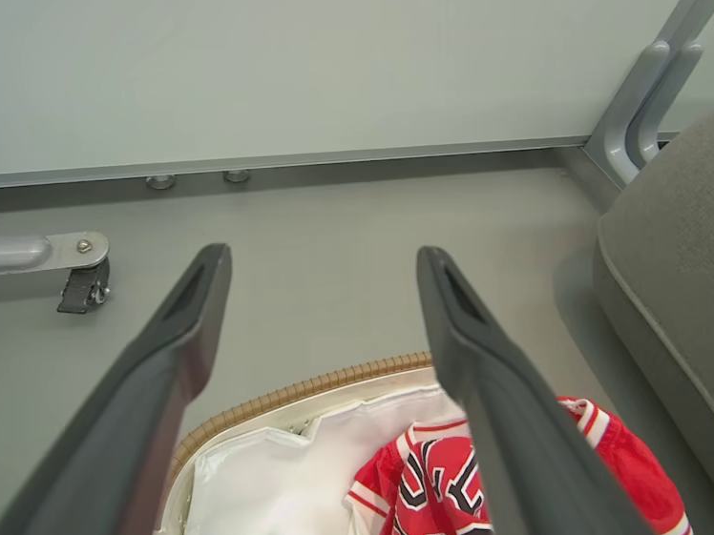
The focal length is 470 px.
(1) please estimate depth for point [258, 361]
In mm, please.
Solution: 498 mm
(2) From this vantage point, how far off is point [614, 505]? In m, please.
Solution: 0.061 m
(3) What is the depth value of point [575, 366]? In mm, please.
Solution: 568 mm
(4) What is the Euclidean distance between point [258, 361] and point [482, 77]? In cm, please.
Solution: 43.9 cm
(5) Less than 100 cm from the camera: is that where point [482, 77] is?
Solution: Yes
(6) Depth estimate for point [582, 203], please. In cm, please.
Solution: 75.4 cm
